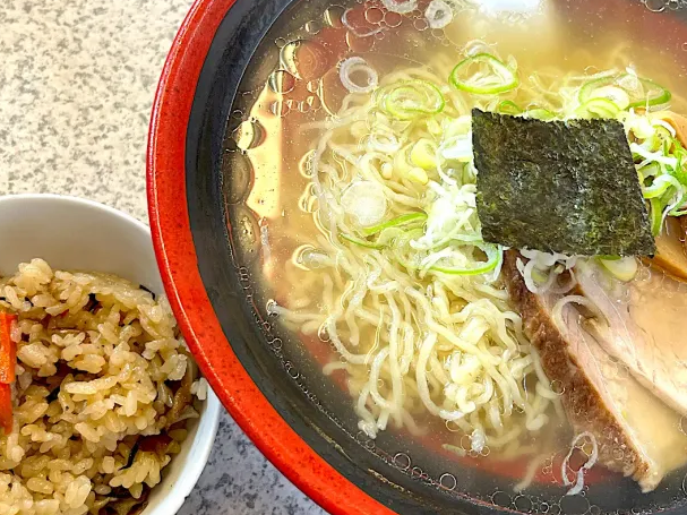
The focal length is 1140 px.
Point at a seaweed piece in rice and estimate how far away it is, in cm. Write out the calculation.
Pixel: (559, 187)
Edges: (473, 148), (652, 234)
Apparent span = √((652 − 473)² + (234 − 148)²) = 199 px
Physical span ≈ 5.8 cm
Depth = focal length × physical span / apparent span = 1140 × 5.8 / 199 = 33.2 cm
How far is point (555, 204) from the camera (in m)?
0.335
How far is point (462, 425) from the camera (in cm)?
33.4
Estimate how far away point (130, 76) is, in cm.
40.5
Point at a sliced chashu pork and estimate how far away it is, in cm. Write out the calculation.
Pixel: (601, 392)
Edges: (504, 269), (669, 471)
Apparent span = √((669 − 504)² + (471 − 269)²) = 261 px
Physical span ≈ 7.6 cm
Depth = focal length × physical span / apparent span = 1140 × 7.6 / 261 = 33.2 cm
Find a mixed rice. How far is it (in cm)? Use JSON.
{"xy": [22, 426], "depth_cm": 32.3}
